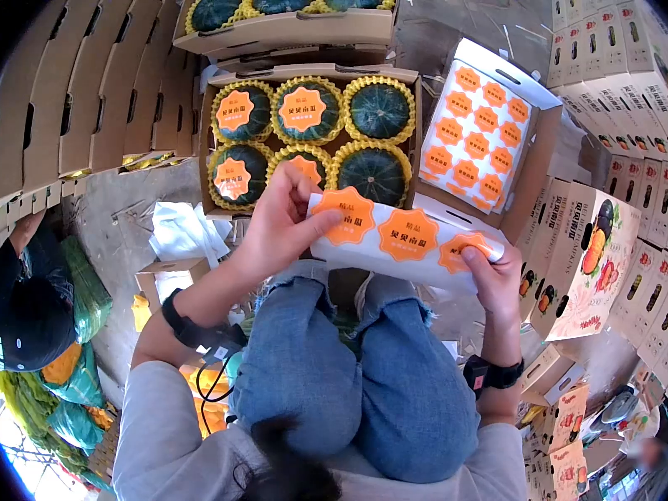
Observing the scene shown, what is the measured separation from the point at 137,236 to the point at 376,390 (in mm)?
822

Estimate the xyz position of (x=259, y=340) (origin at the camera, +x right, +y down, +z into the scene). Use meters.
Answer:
(-0.076, 0.091, 0.242)

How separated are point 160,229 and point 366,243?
2.106 ft

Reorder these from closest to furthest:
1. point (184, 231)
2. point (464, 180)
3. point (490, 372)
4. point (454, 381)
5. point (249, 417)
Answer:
point (249, 417) < point (454, 381) < point (490, 372) < point (464, 180) < point (184, 231)

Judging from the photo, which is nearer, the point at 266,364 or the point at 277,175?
the point at 266,364

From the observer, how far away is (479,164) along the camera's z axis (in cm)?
45.1

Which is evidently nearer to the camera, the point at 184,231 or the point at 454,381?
the point at 454,381

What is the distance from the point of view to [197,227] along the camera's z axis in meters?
0.590

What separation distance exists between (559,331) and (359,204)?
0.464 metres

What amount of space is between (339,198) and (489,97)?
0.449 metres

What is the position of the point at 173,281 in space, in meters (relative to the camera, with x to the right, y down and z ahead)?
(-0.450, 0.083, 0.613)

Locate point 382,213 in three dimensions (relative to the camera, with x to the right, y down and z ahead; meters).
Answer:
(0.046, -0.036, 0.241)

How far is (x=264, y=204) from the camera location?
0.228m

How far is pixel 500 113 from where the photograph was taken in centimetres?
40.0

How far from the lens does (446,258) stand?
0.834ft

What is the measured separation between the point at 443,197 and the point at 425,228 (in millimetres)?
322

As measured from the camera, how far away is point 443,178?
0.474m

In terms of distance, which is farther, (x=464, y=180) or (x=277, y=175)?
(x=464, y=180)

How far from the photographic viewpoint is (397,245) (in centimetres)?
25.2

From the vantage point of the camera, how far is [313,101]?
11.41 inches

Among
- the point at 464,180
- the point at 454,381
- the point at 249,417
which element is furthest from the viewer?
the point at 464,180

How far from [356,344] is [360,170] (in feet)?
0.841

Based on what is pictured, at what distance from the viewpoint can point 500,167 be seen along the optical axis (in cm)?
44.2
